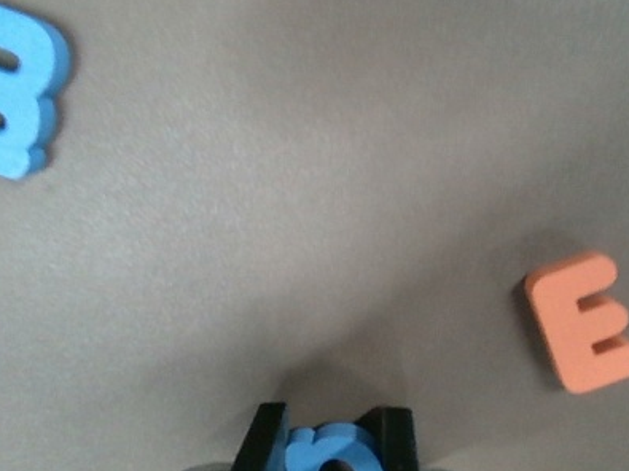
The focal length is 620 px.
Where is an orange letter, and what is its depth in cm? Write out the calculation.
Location: (582, 322)
Edge pixels: (564, 261), (607, 383)
Size in the image = sqrt((607 - 564)^2 + (383 - 261)^2) = 129 px
Actual size: about 3.2 cm
Depth = focal length * actual size / size in the image = 620 * 3.2 / 129 = 15.4 cm
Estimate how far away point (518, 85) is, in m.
0.14
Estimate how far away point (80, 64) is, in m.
0.14
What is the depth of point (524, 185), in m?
0.15
